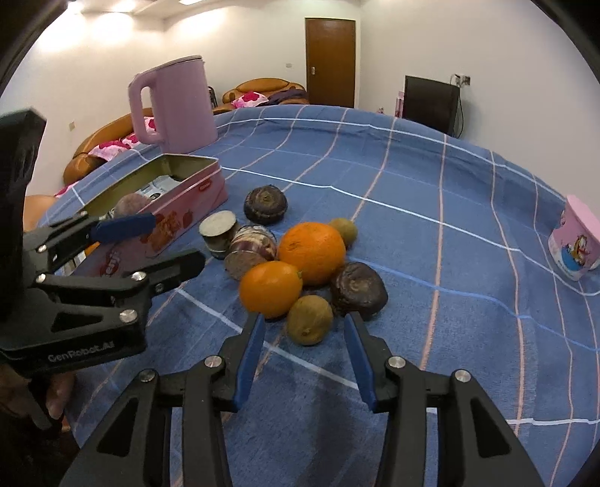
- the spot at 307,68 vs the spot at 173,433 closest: the spot at 173,433
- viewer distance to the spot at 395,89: 198.9 cm
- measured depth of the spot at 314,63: 295.5 cm
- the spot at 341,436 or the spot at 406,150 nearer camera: the spot at 341,436
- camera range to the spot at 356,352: 9.0 cm
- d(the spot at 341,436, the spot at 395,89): 298.8 cm
